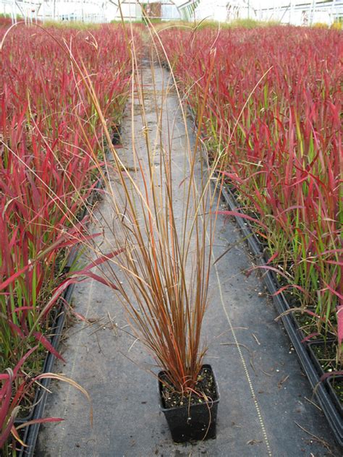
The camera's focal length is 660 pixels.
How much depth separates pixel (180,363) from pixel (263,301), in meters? ~0.375 m
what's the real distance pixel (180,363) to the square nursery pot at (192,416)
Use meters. ~0.094 m
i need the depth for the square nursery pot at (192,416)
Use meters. ~1.003 m
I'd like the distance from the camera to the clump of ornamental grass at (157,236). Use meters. ~1.068 m
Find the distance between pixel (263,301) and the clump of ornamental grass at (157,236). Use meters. ~0.379 m
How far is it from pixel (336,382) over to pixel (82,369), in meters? ~0.446 m
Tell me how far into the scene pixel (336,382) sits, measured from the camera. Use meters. ~1.057 m
